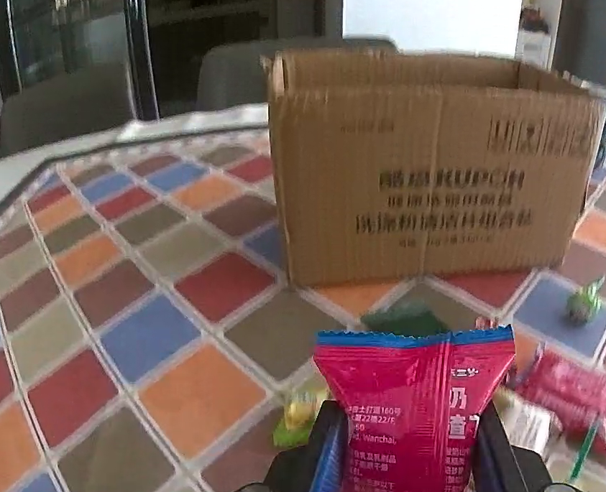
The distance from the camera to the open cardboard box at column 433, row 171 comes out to 27.2 centimetres.
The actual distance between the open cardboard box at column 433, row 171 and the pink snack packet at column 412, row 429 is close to 20.5 centimetres.
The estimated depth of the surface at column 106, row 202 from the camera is 50.7 centimetres.
